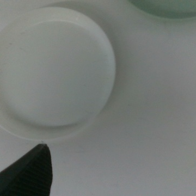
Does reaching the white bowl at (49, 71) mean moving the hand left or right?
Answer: left
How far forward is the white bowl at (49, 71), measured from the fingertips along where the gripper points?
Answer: 236 millimeters
